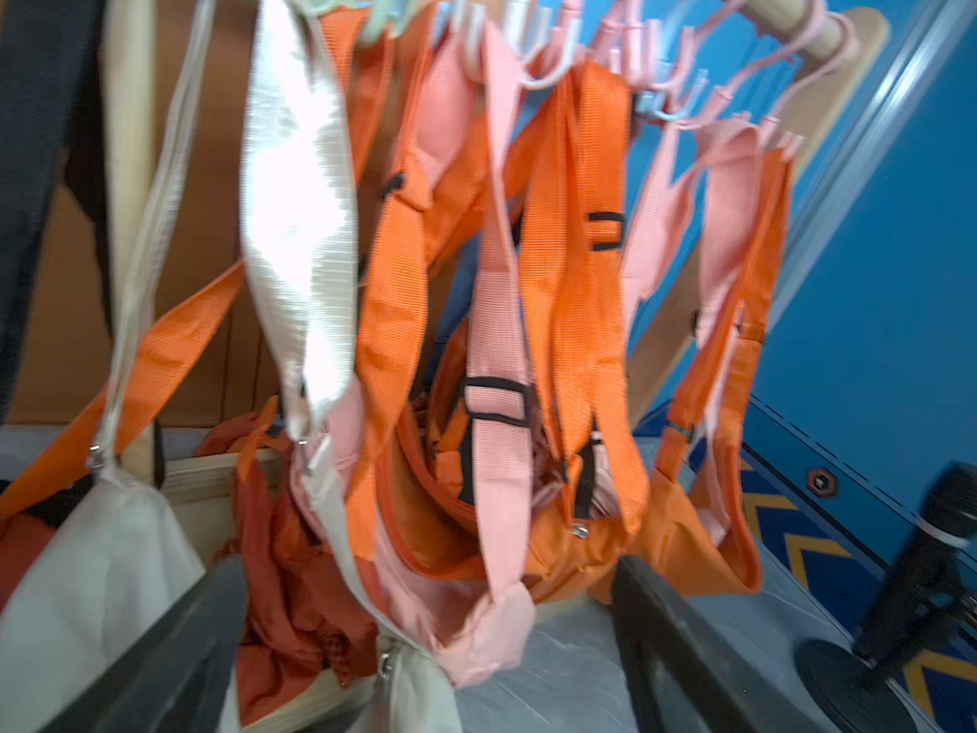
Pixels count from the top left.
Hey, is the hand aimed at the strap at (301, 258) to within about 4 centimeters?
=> no
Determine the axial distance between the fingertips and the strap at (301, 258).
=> Around 14.0 centimeters forward.
